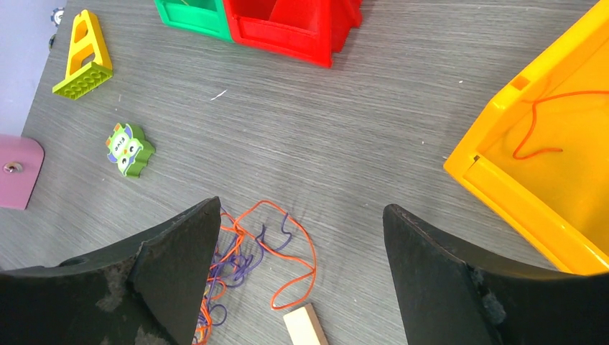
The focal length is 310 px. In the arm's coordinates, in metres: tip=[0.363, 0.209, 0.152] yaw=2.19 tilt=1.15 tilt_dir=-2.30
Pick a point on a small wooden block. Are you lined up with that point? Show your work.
Small wooden block: at (305, 330)
Going straight down, the gripper lands at: (369, 223)
Gap right in the image ~ -0.056 m
Gap up in the image ~ -0.090 m
Image right, in the arm's axes = (cos(yaw), sin(yaw)) = (cos(2.19), sin(2.19)) = (-0.580, 0.814)
Image up, in the arm's axes = (-sin(yaw), cos(yaw)) = (-0.814, -0.580)
Move = gap right * image right + gap up * image up = -0.056 * (-0.580, 0.814) + (-0.090) * (-0.814, -0.580) = (0.106, 0.007) m
New position = tip + move = (0.363, 0.209) + (0.106, 0.007) = (0.469, 0.216) m
Length of the move = sqrt(0.106**2 + 0.007**2) = 0.106 m
Lined up (within 0.02 m)? 0.106 >= 0.02, so no
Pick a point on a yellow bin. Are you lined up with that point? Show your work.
Yellow bin: at (527, 161)
Going straight down, the gripper lands at: (369, 223)
Gap right in the image ~ 0.119 m
Gap up in the image ~ 0.043 m
Image right, in the arm's axes = (cos(yaw), sin(yaw)) = (cos(2.19), sin(2.19)) = (-0.580, 0.814)
Image up, in the arm's axes = (-sin(yaw), cos(yaw)) = (-0.814, -0.580)
Move = gap right * image right + gap up * image up = 0.119 * (-0.580, 0.814) + 0.043 * (-0.814, -0.580) = (-0.104, 0.072) m
New position = tip + move = (0.363, 0.209) + (-0.104, 0.072) = (0.259, 0.281) m
Length of the move = sqrt((-0.104)**2 + 0.072**2) = 0.126 m
Lined up (within 0.02 m)? 0.126 >= 0.02, so no
